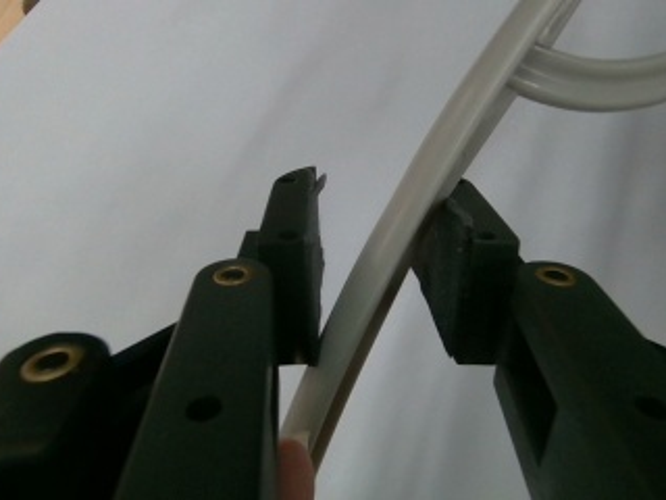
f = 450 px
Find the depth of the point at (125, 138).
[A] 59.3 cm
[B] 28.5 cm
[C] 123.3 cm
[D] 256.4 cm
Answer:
B
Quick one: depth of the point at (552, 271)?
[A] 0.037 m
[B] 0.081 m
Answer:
B
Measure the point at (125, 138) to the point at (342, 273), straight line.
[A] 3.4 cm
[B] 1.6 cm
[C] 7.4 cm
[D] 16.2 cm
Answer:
D
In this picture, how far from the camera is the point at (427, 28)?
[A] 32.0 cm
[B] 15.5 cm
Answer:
A
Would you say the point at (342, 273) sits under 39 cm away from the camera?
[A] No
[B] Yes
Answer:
B
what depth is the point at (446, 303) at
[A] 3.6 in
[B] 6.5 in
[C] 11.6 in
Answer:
A
